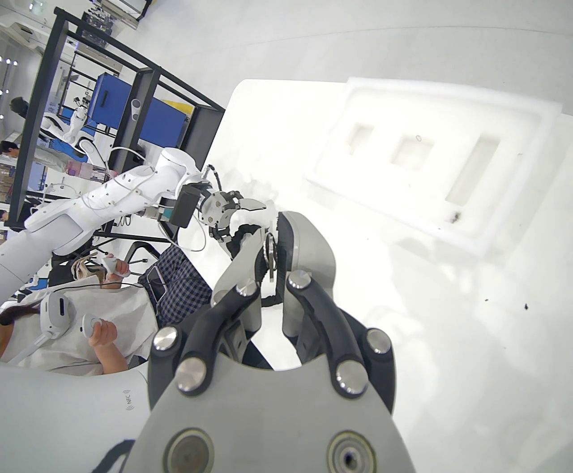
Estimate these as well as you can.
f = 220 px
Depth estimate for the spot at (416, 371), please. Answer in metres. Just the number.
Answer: 0.295
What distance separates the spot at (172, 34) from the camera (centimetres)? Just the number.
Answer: 288.3
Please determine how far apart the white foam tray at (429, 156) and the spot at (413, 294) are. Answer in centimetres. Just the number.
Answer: 20.7
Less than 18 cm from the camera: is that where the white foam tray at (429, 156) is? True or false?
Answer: False
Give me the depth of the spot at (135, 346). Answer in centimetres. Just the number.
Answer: 76.3
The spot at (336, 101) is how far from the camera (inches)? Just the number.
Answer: 17.1
